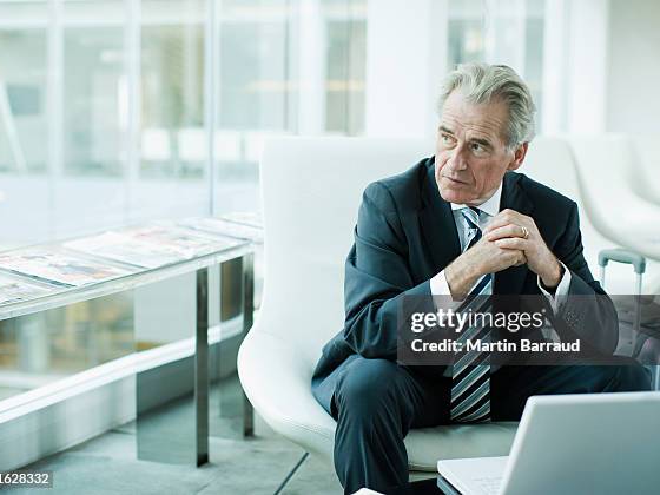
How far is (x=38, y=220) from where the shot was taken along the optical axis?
2.67 metres

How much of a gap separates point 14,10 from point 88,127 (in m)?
0.59

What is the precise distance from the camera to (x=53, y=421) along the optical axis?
8.57 feet

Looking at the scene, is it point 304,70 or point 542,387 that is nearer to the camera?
point 542,387

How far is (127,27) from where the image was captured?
321 centimetres

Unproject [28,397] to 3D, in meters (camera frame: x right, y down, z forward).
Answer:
(-0.83, 0.41, 2.55)

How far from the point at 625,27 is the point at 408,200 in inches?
293

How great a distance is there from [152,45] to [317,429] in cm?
201

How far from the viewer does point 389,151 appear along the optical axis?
2.36m

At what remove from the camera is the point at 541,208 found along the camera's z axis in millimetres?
2001

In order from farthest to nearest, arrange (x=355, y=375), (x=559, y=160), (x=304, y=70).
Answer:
(x=304, y=70) > (x=559, y=160) > (x=355, y=375)

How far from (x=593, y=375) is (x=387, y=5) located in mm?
2331

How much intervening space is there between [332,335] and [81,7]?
1.42m

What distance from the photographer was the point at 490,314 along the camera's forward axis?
1926 mm

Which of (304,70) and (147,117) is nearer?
(147,117)

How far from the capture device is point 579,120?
8291 mm

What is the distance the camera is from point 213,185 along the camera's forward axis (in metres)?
3.61

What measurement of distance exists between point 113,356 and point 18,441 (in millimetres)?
633

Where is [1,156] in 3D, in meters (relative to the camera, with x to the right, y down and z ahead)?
(-0.88, -0.25, 2.50)

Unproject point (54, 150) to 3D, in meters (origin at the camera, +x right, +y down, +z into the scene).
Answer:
(-0.85, -0.30, 2.87)

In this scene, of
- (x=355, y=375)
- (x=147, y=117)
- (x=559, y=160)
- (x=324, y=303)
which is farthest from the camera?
(x=147, y=117)

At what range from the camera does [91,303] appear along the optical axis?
295cm

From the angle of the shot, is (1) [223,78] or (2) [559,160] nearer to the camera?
(2) [559,160]
